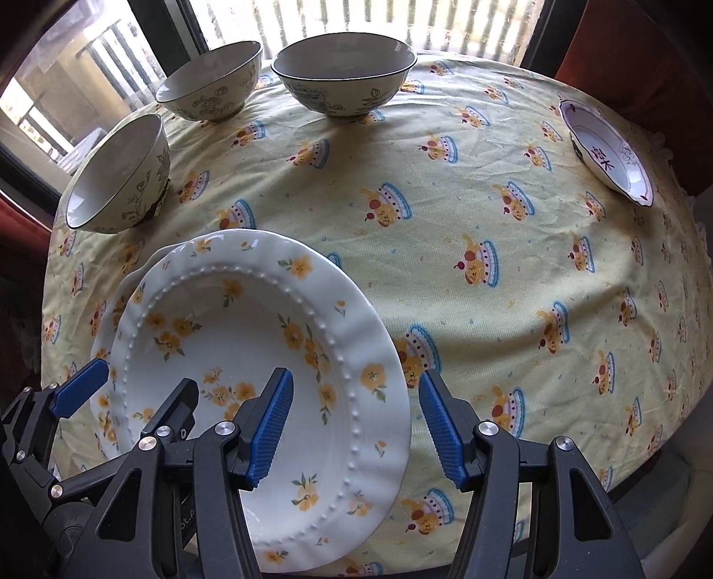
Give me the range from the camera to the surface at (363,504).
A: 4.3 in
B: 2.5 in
A

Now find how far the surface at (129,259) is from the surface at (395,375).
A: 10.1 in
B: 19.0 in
A

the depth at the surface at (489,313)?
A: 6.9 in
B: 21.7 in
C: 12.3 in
A

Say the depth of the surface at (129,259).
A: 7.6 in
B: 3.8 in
A

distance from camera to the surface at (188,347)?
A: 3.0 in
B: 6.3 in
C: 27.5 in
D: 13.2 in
B

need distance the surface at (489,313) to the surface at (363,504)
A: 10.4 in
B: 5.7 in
B

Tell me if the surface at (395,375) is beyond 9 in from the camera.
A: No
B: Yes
A

